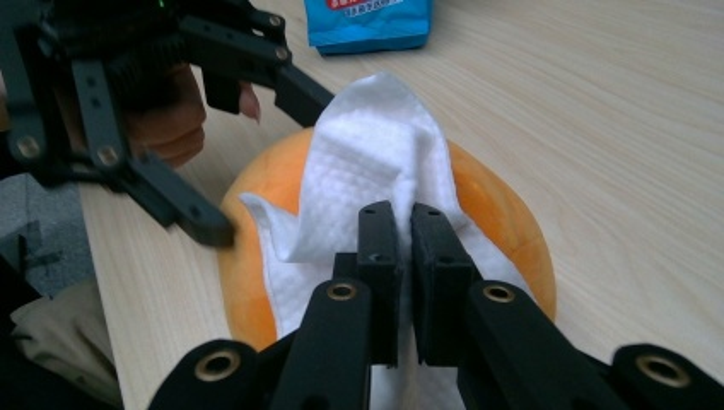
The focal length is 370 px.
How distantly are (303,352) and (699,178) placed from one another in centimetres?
26.6

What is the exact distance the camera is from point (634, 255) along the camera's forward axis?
0.634ft

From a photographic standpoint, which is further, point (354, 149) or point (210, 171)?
point (210, 171)

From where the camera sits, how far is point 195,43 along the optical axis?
0.540ft

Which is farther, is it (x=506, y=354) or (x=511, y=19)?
(x=511, y=19)

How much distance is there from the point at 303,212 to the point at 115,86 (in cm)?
10.4

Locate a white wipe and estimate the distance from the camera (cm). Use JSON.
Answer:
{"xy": [376, 183], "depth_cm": 12.3}

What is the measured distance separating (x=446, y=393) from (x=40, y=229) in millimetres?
1537

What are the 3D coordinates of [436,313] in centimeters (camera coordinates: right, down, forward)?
(1.5, 2.2, 7.4)

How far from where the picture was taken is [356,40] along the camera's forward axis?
0.33 meters

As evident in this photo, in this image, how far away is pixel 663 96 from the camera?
0.26 m

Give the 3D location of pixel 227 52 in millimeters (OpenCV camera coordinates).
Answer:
(-59, -68, 164)

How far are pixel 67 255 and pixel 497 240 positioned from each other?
4.477 feet

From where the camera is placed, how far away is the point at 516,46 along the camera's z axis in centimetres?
32.8

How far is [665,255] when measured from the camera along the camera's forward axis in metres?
0.19

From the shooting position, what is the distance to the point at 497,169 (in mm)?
242

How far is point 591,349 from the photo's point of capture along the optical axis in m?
0.17

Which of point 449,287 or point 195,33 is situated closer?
point 449,287
